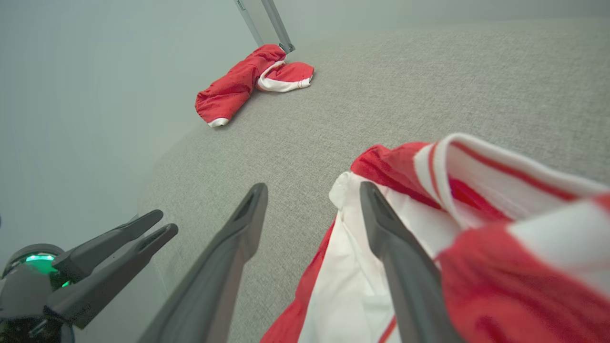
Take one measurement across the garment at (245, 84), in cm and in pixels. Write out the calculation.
Physical size ≈ 17.0 cm
Edges: (195, 107), (293, 62)
Apparent size = √((293 - 195)² + (107 - 62)²) = 108 px
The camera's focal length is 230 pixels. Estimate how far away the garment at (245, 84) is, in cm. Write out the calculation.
Depth = focal length · physical size / apparent size = 230 · 17.0 / 108 = 36.2 cm
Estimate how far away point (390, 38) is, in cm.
31.2
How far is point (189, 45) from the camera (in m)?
0.78
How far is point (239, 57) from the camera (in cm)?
92.6
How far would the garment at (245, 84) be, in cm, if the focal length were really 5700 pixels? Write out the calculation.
Depth = focal length · physical size / apparent size = 5700 · 17.0 / 108 = 897.2 cm
